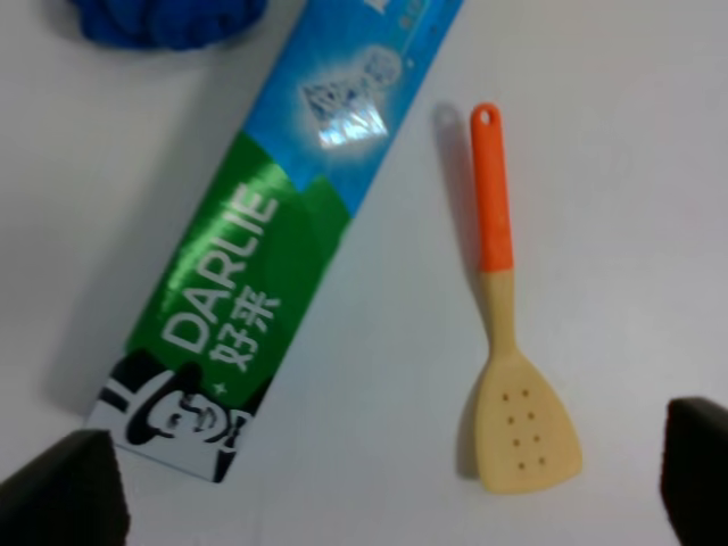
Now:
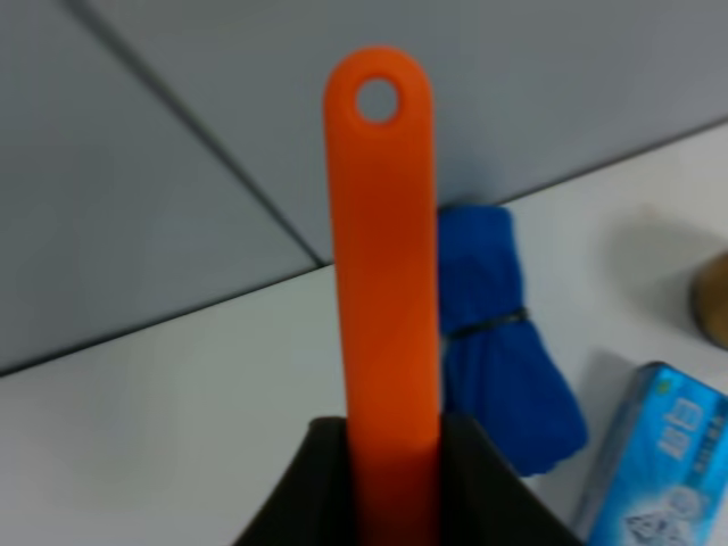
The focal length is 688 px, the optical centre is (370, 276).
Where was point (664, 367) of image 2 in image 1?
out of view
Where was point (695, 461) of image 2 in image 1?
[402, 14]
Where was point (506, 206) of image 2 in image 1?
out of view
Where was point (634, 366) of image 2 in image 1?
out of view
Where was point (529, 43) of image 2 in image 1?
out of view
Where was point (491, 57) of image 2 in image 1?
out of view
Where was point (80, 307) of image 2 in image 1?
out of view
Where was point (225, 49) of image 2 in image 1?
out of view
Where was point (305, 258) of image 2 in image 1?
out of view
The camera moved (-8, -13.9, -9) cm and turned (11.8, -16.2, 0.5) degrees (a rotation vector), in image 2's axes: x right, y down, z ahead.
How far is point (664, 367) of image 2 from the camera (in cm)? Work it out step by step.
Same point in image 1: out of view, so can't triangulate
Estimated depth: about 37.2 cm
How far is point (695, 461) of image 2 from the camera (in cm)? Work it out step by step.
Same point in image 1: (402, 14)
Lens distortion: small
With the camera's turn undone = (402, 14) rotated by (-11.8, 16.2, -0.5) degrees = (596, 157)
Shift in y = 157 - 461 = -304 px
Pixels from centre = 157 - 276 = -119 px
Depth = (focal length * move down - pixels from centre * move ahead) / shift = (688 * (-13.9) - (-119) * (-9)) / (-304) = (-9563.2 - 1071) / (-304) = -10634.2 / (-304) = 35.0 cm
